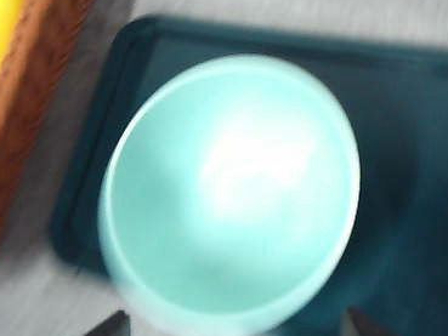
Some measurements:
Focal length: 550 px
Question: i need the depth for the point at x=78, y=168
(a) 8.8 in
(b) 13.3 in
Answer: b

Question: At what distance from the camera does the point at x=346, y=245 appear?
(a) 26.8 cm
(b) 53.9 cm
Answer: a

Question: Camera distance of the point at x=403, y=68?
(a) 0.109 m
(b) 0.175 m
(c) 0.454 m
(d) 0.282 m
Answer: d

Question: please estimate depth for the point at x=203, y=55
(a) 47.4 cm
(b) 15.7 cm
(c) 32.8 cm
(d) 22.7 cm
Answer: c

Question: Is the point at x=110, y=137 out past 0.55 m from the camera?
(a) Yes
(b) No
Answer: b

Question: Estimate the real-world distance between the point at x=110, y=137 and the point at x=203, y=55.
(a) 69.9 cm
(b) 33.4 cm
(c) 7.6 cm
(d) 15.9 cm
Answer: c

